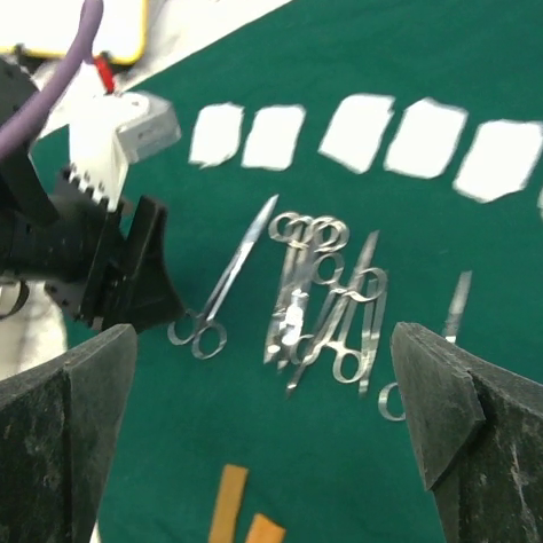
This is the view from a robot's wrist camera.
- Does reaching the scissors at (204, 321) mean moving the hand left or right?
= left
- Distance the end effector must still advance to come level with the scissors at (204, 321) in cm?
= 14.5
